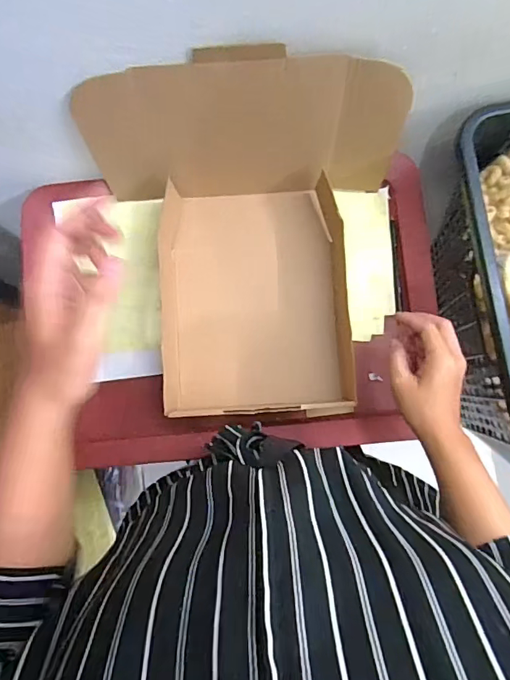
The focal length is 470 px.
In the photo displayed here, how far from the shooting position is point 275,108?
48.9cm

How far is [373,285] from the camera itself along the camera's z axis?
60.6cm

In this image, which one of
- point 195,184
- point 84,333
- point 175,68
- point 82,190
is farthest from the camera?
point 82,190

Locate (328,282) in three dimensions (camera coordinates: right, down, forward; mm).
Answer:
(94, -73, 601)

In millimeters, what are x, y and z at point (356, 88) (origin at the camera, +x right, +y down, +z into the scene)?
(99, -245, 457)

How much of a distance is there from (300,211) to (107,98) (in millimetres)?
265

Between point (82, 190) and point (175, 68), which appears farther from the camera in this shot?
point (82, 190)

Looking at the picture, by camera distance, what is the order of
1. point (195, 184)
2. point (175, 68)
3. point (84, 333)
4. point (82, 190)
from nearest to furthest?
1. point (84, 333)
2. point (175, 68)
3. point (195, 184)
4. point (82, 190)

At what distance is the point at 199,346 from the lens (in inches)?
23.76

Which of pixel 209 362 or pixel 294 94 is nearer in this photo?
pixel 294 94

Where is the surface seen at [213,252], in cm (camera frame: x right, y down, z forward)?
(-5.4, -11.5, 61.4)

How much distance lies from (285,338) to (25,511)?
380 mm

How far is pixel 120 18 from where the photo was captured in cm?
85.4

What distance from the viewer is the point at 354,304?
61.6 cm

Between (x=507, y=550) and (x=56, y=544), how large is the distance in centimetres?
32.8

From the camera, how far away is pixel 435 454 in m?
0.415

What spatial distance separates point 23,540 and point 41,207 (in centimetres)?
50.4

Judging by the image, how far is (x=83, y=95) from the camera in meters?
0.439

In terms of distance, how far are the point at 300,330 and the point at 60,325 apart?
37.7cm

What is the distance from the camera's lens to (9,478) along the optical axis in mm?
272

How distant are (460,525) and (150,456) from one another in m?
0.381

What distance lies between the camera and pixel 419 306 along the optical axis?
591 millimetres

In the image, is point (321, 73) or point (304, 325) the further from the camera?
point (304, 325)
